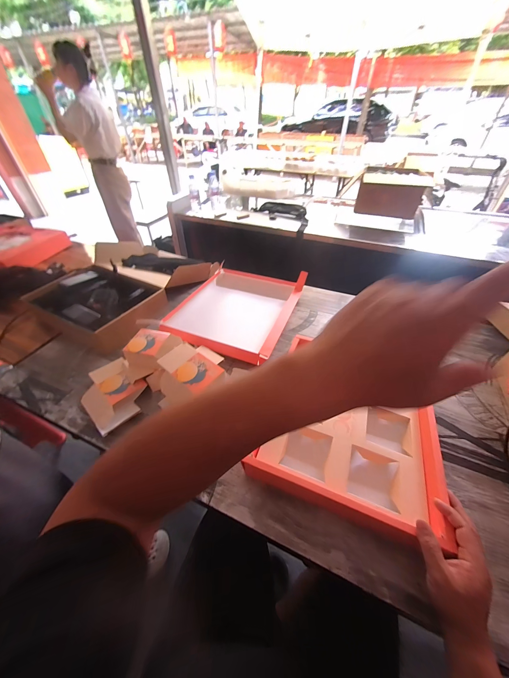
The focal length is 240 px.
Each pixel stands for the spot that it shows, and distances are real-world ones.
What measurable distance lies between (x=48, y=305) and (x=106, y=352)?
10.63 inches

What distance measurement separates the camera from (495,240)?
5.774ft

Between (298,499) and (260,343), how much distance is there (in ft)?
1.314

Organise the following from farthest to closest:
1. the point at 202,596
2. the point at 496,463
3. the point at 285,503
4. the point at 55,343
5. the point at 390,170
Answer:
the point at 390,170 → the point at 55,343 → the point at 202,596 → the point at 496,463 → the point at 285,503

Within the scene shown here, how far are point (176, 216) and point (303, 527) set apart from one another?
151.9 centimetres

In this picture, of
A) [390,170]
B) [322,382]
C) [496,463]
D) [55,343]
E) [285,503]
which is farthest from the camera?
[390,170]

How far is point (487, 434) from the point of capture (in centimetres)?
52.2

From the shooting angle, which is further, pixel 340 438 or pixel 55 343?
pixel 55 343

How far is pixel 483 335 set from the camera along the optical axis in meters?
0.777

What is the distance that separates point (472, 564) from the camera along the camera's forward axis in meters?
0.315

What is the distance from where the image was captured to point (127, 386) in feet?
1.897

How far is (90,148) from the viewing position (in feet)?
5.535

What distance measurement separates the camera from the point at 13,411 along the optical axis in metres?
1.066

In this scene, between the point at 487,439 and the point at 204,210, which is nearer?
the point at 487,439

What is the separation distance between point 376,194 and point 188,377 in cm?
136.5

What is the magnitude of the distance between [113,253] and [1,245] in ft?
2.132

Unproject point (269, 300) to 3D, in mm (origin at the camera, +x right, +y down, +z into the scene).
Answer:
(54, -141, 895)

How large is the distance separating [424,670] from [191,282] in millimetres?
1095

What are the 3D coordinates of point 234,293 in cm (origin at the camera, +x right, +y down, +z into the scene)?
(-7.6, -17.8, 93.5)

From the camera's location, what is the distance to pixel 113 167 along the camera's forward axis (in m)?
1.811

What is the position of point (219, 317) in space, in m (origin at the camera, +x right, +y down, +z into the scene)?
(-0.118, -0.074, 0.821)

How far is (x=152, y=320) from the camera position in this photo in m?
0.763
